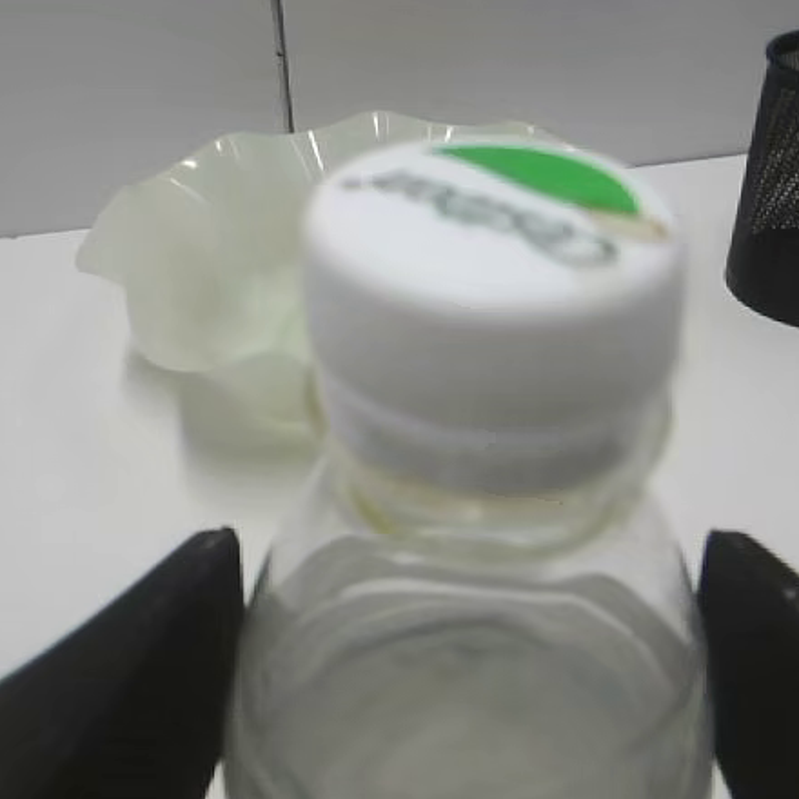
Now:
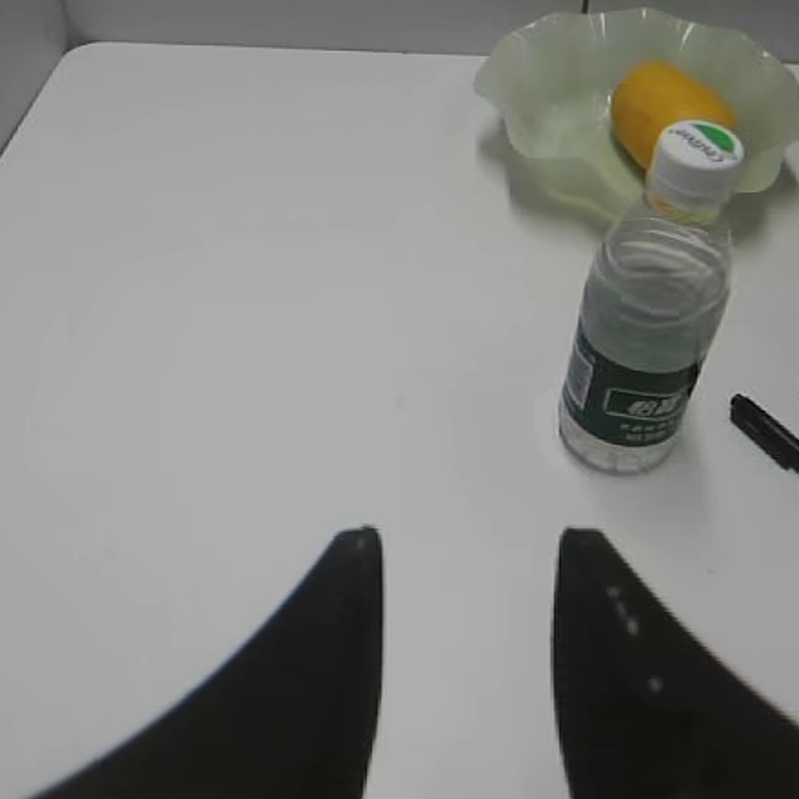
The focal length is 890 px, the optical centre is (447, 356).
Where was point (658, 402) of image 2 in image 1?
out of view
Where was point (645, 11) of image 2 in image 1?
[378, 118]
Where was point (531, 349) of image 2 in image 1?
out of view
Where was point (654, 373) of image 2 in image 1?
out of view
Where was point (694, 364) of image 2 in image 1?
out of view
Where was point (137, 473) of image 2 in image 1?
out of view
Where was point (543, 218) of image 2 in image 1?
[249, 476]
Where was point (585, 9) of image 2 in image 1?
[291, 137]
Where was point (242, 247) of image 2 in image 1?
out of view
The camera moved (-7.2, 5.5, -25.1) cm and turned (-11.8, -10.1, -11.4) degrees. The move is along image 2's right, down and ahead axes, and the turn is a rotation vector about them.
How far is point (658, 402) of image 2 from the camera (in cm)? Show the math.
Same point in image 1: out of view, so can't triangulate
Depth by eye: about 37.4 cm
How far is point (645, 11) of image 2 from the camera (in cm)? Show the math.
Same point in image 1: (378, 118)
Lens distortion: small
With the camera's turn undone = (378, 118) rotated by (11.8, 10.1, 11.4) degrees = (608, -88)
Shift in y = -88 - 11 = -99 px
Pixels from centre = -88 - 356 = -444 px
Depth = (focal length * move down - pixels from centre * move ahead) / shift = (890 * 5.5 - (-444) * (-25.1)) / (-99) = (4895 - 11144.4) / (-99) = -6249.4 / (-99) = 63.1 cm
